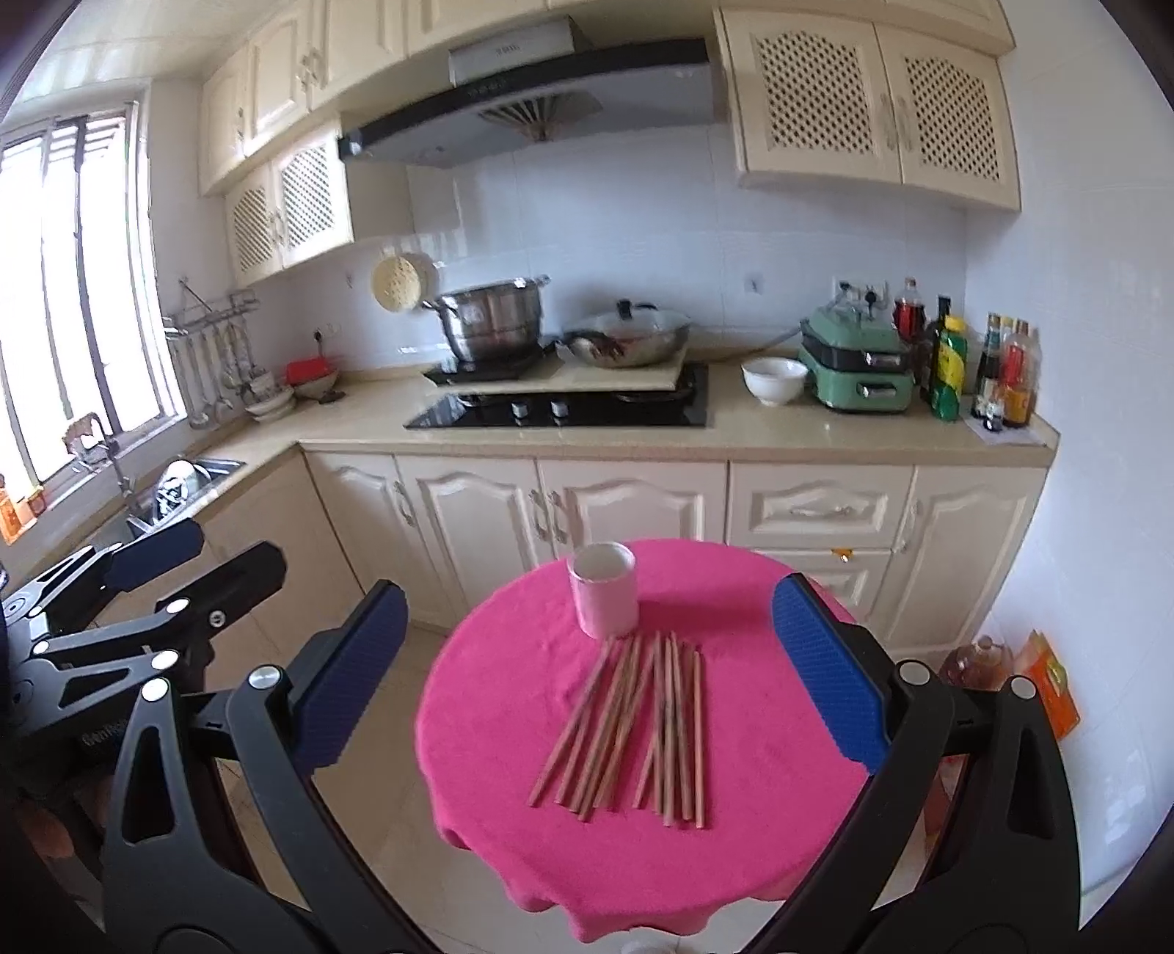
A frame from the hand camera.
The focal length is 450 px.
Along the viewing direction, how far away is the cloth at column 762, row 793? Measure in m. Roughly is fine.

0.33 m

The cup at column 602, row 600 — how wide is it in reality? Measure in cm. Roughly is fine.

8 cm

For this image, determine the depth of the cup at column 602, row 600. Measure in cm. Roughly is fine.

53 cm

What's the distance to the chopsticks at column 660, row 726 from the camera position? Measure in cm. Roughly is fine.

42 cm

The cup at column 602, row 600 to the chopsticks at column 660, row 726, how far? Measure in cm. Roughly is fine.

17 cm

